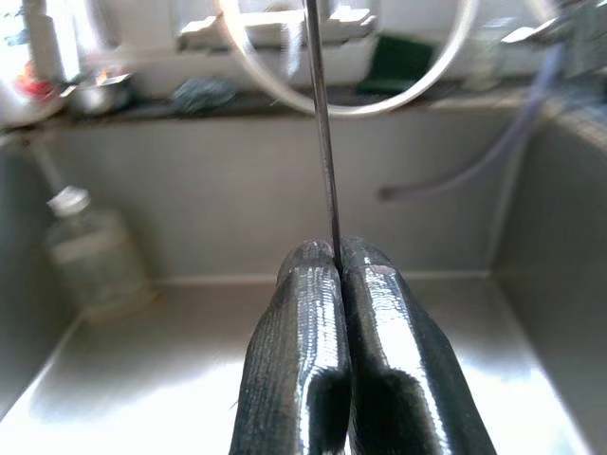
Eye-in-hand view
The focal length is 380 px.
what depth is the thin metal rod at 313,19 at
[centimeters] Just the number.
7.9
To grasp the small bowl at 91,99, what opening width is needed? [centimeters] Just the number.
3.4
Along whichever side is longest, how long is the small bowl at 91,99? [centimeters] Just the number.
6.8
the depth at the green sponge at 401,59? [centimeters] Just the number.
39.0
